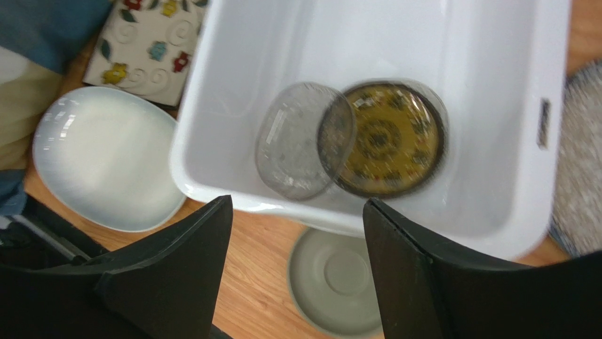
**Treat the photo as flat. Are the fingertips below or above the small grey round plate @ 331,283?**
Above.

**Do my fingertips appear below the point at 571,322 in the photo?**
No.

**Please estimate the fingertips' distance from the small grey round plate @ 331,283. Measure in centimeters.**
26 cm.

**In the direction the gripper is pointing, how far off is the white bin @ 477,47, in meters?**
0.27 m.

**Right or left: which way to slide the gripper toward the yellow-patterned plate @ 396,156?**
Right.

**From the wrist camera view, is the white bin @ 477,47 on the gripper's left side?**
No.

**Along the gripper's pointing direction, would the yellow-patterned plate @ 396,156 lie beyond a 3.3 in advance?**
Yes.

